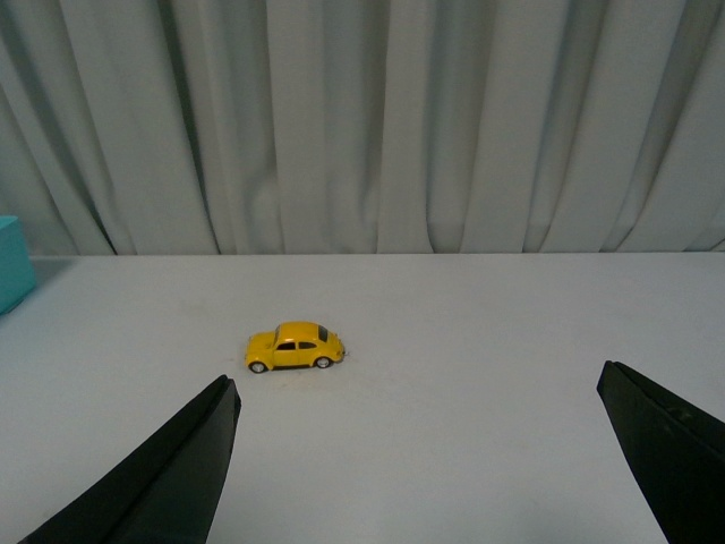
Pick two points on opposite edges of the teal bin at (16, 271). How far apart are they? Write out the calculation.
True span ≈ 11.4 cm
Edges: (17, 218), (17, 304)
Span in the image = 304 − 218 = 86 px
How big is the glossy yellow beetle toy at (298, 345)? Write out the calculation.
True span ≈ 9.7 cm
Edges: (247, 350), (340, 342)
Span in the image = √((340 − 247)² + (350 − 342)²) = 93 px
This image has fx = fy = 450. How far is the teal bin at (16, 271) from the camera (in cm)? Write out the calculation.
Distance from the camera = focal length × true span / span in the image = 450 × 11.4 / 86 = 59.7 cm
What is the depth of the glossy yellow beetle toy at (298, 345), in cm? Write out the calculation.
Distance from the camera = focal length × true span / span in the image = 450 × 9.7 / 93 = 46.9 cm
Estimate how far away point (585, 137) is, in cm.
56.9
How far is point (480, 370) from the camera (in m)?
0.49
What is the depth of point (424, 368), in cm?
48.9
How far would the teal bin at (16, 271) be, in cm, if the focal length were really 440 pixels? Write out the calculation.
Distance from the camera = focal length × true span / span in the image = 440 × 11.4 / 86 = 58.3 cm
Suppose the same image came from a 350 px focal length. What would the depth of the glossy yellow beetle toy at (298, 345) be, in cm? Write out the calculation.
Distance from the camera = focal length × true span / span in the image = 350 × 9.7 / 93 = 36.5 cm
